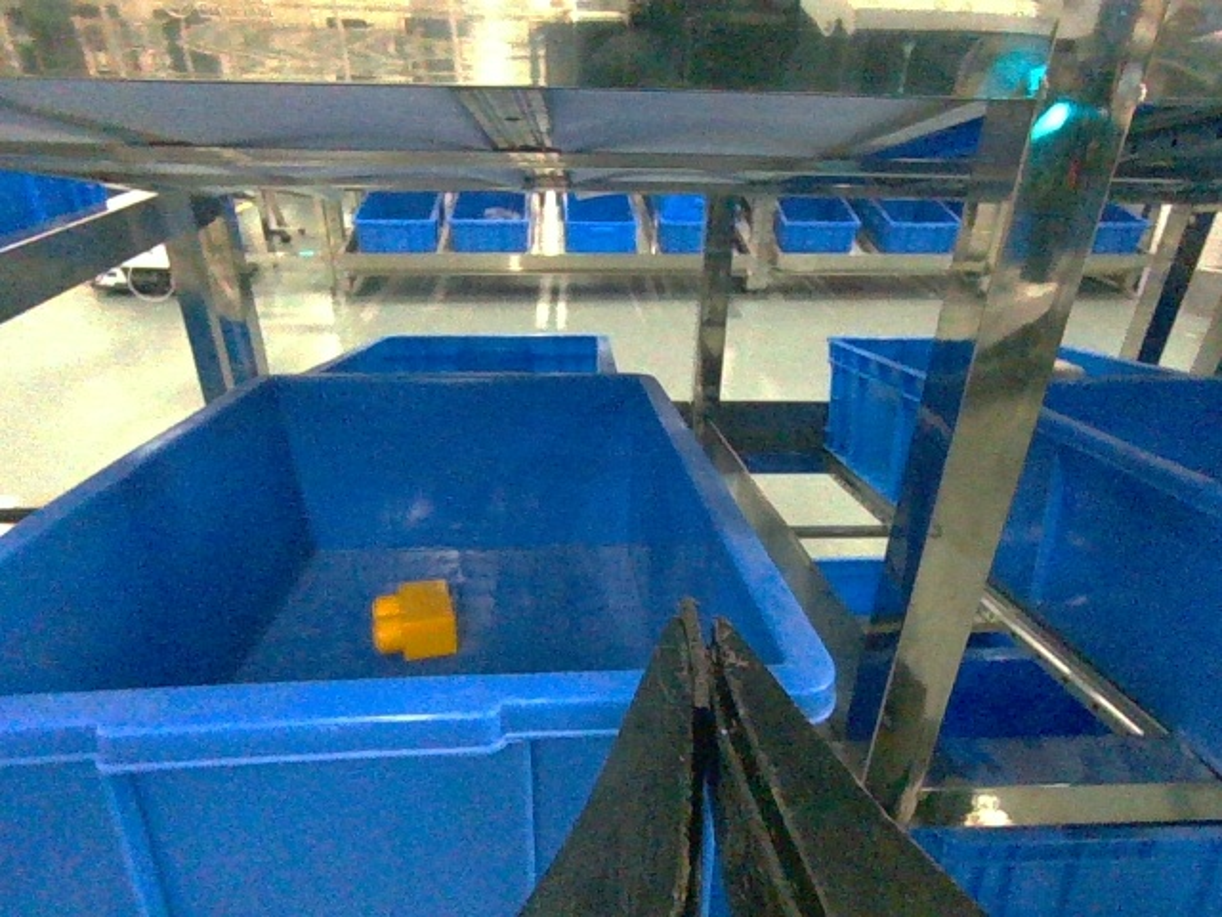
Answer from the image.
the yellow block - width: 6.0cm
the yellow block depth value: 55.7cm
